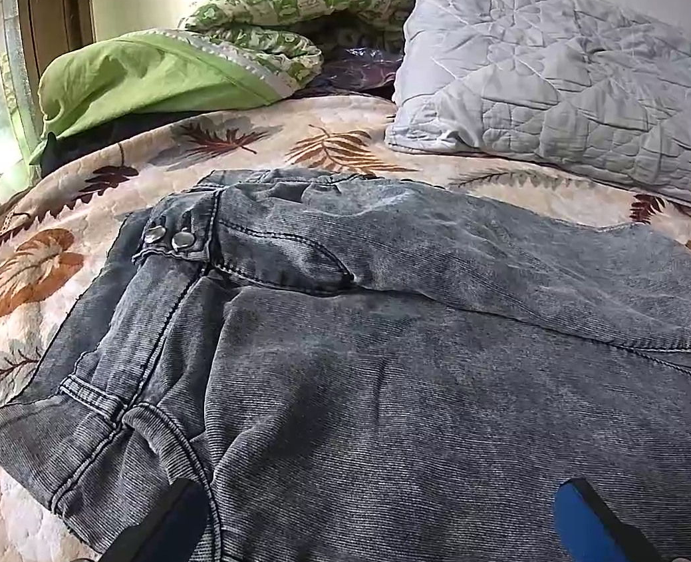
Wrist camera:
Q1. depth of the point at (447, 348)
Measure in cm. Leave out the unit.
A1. 22.5

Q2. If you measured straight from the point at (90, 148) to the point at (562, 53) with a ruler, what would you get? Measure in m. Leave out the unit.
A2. 0.618

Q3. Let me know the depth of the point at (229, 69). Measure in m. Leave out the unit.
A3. 0.488

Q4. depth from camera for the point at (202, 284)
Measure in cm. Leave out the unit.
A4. 22.7

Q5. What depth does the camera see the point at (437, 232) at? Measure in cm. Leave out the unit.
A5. 24.5

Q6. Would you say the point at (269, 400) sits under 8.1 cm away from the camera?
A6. No.

